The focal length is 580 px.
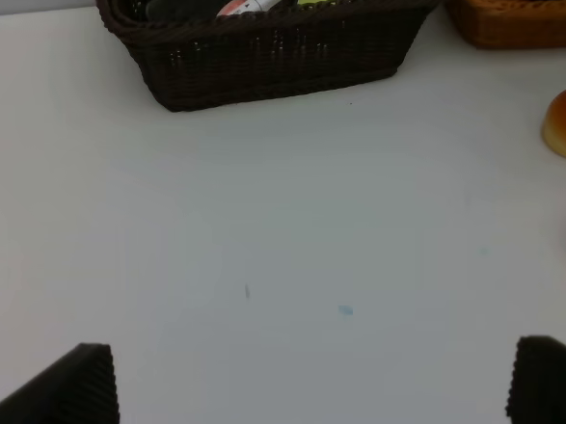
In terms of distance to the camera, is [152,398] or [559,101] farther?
[559,101]

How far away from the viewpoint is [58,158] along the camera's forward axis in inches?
19.47

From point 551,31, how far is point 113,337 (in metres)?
0.500

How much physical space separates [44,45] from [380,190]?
356mm

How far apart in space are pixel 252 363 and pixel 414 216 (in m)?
0.182

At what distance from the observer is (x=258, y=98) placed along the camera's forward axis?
1.798 feet

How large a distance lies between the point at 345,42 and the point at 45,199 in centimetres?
28.2

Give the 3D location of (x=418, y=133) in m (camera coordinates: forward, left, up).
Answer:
(0.537, -0.125, 0.072)

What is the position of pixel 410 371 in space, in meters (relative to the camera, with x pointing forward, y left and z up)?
(0.394, -0.086, -0.108)

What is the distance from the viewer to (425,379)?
1.285 ft

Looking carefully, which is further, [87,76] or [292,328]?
[87,76]

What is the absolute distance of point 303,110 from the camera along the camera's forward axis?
54.8cm

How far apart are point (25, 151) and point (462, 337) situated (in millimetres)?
378

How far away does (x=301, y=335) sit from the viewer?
40.7 cm

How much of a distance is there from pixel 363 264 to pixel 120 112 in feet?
0.852

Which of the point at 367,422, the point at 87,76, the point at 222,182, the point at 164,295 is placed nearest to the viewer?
the point at 367,422

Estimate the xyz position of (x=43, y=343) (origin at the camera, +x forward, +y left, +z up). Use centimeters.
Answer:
(39.6, 15.9, -8.8)

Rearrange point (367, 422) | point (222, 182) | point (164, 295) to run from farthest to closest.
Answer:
point (222, 182), point (164, 295), point (367, 422)

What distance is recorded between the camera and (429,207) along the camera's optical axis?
19.04 inches

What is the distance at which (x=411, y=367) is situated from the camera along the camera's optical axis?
1.300 ft

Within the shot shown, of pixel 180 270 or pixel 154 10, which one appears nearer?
pixel 180 270

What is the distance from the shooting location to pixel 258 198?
1.576 feet

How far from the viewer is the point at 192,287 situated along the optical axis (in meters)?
0.427
